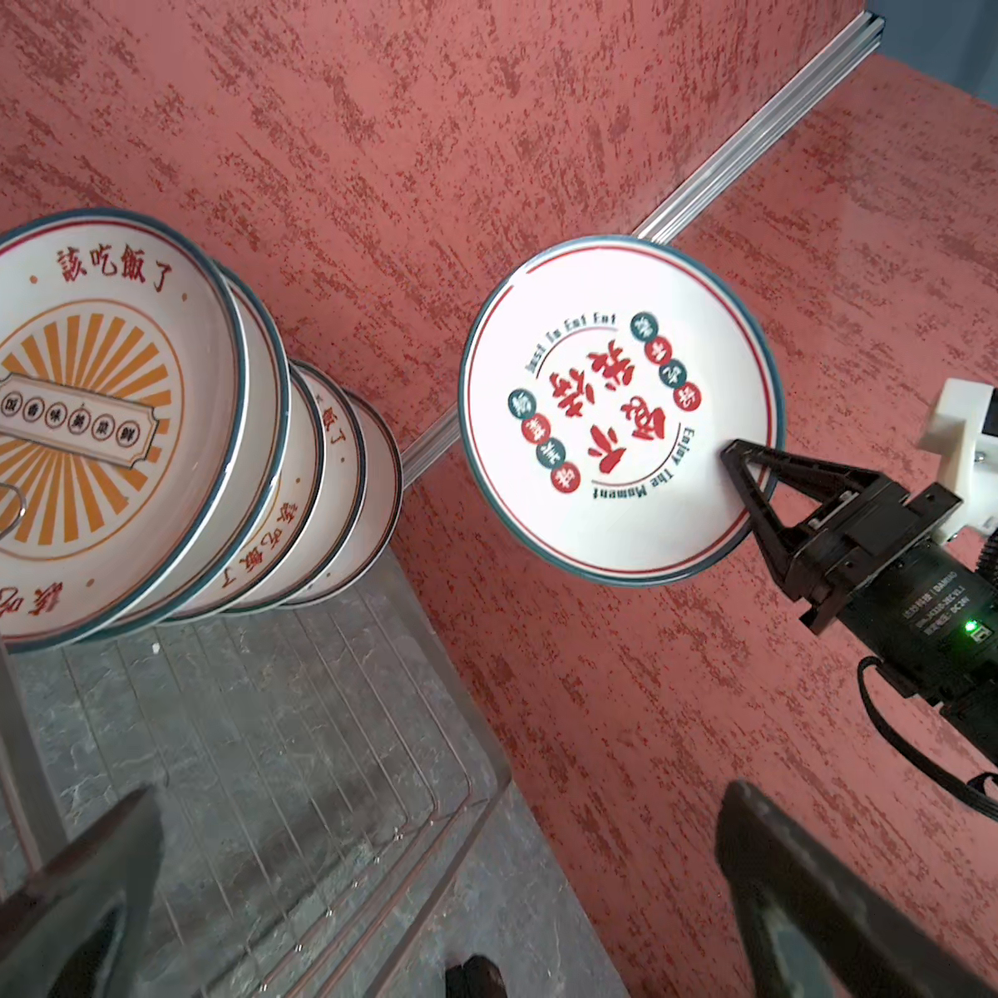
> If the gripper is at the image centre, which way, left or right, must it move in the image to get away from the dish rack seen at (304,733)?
right
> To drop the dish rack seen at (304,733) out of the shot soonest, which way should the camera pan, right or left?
right
